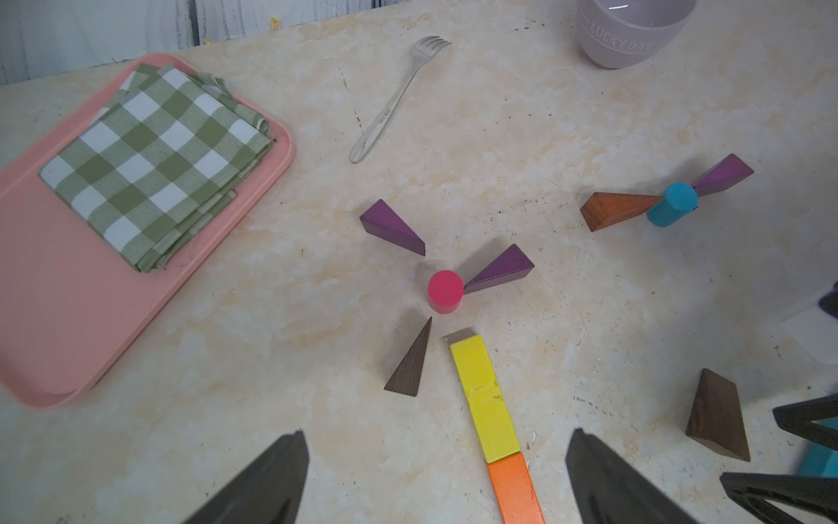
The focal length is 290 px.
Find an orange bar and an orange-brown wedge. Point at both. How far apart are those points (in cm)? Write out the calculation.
Orange bar: at (514, 490), depth ≈ 21.9 cm
Orange-brown wedge: at (612, 211), depth ≈ 26.8 cm
Gap across the image ≈ 23.0 cm
Depth gap = 26.8 - 21.9 = 4.9 cm
Straight-line distance = √(gap across the image² + depth gap²) = √(23.0² + 4.9²) = 23.5 cm
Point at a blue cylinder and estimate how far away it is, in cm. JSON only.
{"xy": [673, 204], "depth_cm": 26.6}
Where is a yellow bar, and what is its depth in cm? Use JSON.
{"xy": [485, 398], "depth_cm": 23.5}
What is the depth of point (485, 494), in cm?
22.9
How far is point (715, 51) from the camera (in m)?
0.361
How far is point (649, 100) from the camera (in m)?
0.338
